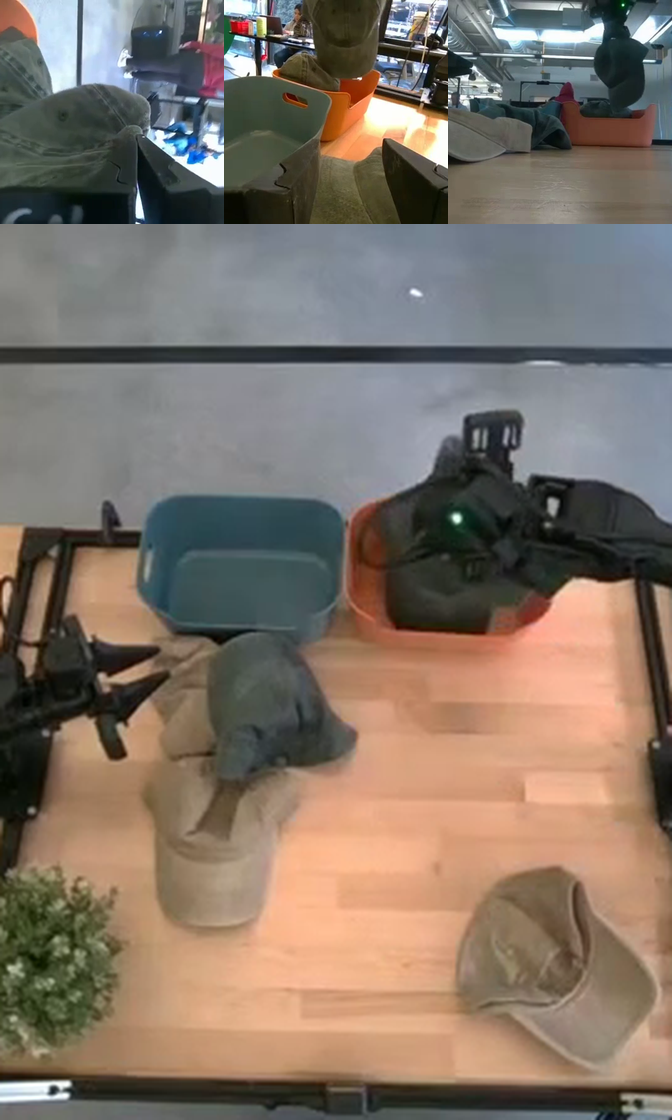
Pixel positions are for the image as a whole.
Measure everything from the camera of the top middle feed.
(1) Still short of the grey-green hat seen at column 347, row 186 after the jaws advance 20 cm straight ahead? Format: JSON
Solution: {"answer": false}
